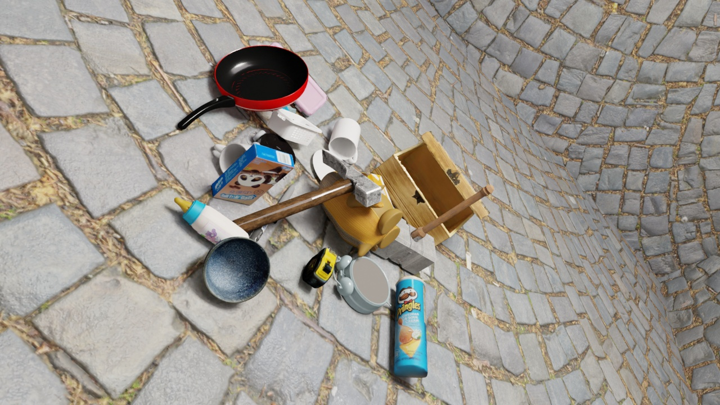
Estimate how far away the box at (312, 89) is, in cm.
135.4
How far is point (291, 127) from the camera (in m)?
1.19
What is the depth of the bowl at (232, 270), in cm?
89.1
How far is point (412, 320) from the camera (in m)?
1.11
